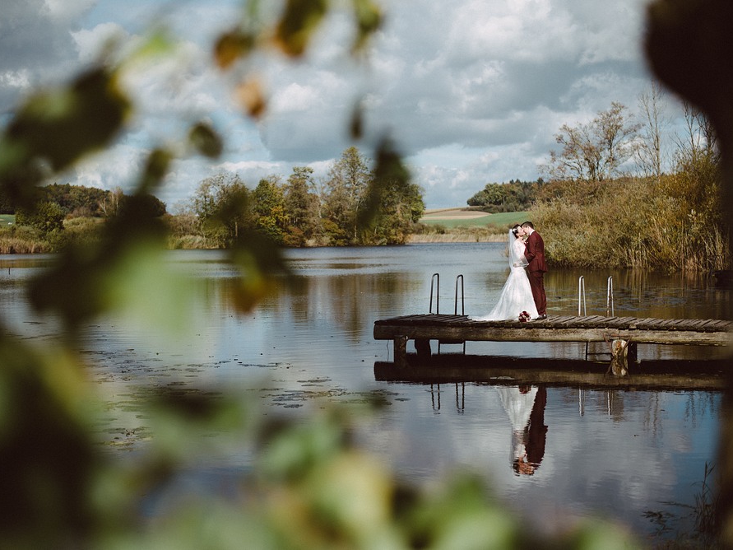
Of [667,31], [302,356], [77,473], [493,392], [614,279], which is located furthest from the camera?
[614,279]

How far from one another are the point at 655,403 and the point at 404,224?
41.7ft

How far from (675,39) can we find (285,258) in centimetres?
56

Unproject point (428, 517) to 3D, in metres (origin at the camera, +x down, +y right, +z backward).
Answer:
(0.21, 0.05, -0.74)

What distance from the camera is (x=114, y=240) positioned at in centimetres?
68

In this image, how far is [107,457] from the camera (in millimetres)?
672

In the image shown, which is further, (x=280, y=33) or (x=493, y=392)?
(x=493, y=392)

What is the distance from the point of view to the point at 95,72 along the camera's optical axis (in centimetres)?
72

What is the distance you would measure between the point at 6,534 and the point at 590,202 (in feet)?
179

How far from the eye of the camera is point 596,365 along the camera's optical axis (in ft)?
56.2

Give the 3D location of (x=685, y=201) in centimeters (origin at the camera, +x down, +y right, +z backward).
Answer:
(-311, 1347, -3691)

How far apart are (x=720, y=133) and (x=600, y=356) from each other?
1839 cm

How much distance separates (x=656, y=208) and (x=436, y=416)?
31.3 metres

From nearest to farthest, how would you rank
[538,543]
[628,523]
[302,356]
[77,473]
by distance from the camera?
[77,473]
[538,543]
[628,523]
[302,356]

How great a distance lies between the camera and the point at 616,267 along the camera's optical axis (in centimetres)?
4427

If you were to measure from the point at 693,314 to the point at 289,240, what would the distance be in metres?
23.6

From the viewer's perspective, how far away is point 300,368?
54.8ft

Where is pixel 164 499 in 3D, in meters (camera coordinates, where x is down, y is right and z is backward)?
(0.19, -0.17, -0.72)

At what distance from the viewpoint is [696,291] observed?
98.8ft

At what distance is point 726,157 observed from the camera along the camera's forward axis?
35.6 inches

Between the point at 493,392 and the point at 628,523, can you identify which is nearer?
the point at 628,523

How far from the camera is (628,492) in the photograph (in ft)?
28.5
